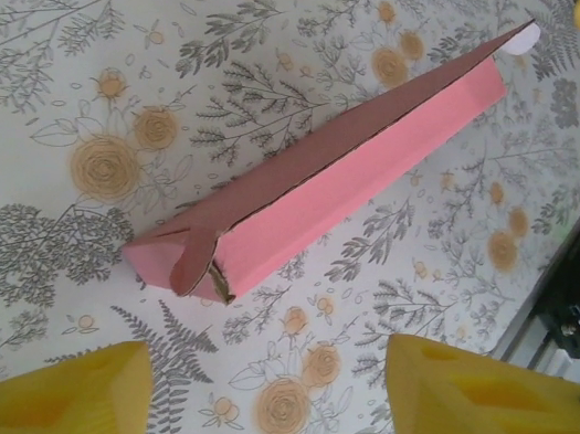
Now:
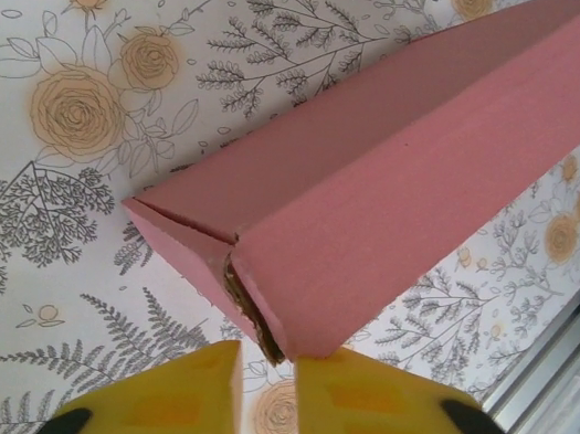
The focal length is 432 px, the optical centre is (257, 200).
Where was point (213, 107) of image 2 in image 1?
[204, 160]
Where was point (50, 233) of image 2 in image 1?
[86, 258]
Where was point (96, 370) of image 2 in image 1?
hidden
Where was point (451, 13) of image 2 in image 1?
[376, 83]
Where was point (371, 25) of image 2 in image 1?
[316, 95]
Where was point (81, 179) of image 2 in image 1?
[108, 216]
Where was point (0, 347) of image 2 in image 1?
[50, 350]
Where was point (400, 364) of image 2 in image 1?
[379, 365]
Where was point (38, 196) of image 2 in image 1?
[77, 230]
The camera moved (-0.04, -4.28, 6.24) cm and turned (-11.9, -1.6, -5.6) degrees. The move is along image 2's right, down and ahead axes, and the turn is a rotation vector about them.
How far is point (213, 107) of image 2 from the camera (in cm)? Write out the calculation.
In image 1: (204, 160)
Lens distortion: small
With the camera's turn undone = (204, 160) rotated by (11.9, 1.6, 5.6) degrees = (223, 62)
Shift in y = 62 − 107 = -45 px
Pixels from centre = 62 − 200 = -138 px
Depth = (focal length × move down − pixels from centre × move ahead) / shift = (432 × (-4.28) − (-138) × 6.24) / (-45) = (-1848.96 − (-861.12)) / (-45) = -987.84 / (-45) = 22.0 cm
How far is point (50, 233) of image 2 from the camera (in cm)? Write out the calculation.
In image 1: (86, 258)
Lens distortion: small
With the camera's turn undone = (86, 258) rotated by (11.9, 1.6, 5.6) degrees = (100, 152)
Shift in y = 152 − 233 = -81 px
Pixels from centre = 152 − 200 = -48 px
Depth = (focal length × move down − pixels from centre × move ahead) / shift = (432 × (-4.28) − (-48) × 6.24) / (-81) = (-1848.96 − (-299.52)) / (-81) = -1549.44 / (-81) = 19.1 cm
